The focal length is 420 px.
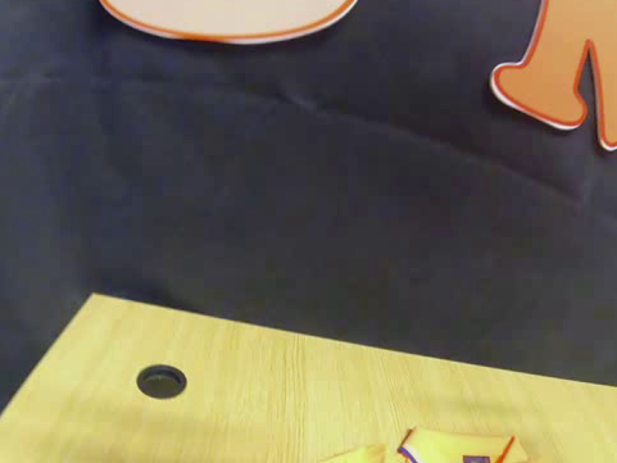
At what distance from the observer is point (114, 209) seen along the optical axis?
46.0cm

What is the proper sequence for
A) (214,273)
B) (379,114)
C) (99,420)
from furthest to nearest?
(214,273) → (379,114) → (99,420)

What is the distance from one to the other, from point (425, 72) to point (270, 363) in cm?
42.3

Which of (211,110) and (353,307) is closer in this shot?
(211,110)

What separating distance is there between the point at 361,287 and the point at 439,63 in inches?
12.58

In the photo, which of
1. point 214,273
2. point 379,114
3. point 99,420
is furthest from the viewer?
point 214,273

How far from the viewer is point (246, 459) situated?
1.076 ft

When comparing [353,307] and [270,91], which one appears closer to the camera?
[270,91]

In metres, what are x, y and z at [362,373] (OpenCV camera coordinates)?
(0.077, 0.208, 0.508)

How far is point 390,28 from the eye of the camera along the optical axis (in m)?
0.358

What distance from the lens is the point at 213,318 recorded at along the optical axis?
1.781 ft

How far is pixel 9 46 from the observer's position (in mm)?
335

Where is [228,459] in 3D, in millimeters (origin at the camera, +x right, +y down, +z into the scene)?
(-68, 241, 323)

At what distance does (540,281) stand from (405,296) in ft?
0.672

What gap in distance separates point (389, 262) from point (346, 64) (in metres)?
0.263

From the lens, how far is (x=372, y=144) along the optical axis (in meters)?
0.423

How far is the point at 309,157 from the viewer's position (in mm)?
434

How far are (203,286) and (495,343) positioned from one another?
0.441m

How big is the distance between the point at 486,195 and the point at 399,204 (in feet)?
0.376

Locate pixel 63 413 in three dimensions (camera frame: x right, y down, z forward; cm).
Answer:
(-24.3, 19.9, 31.6)

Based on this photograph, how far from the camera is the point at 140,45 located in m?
0.373

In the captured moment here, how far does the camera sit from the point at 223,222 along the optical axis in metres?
0.472
